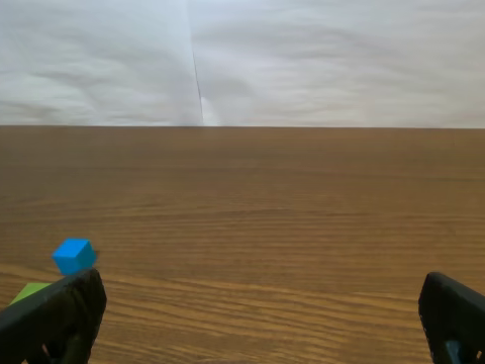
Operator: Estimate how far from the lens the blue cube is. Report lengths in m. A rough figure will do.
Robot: 0.33 m
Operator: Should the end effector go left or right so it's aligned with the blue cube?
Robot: Left
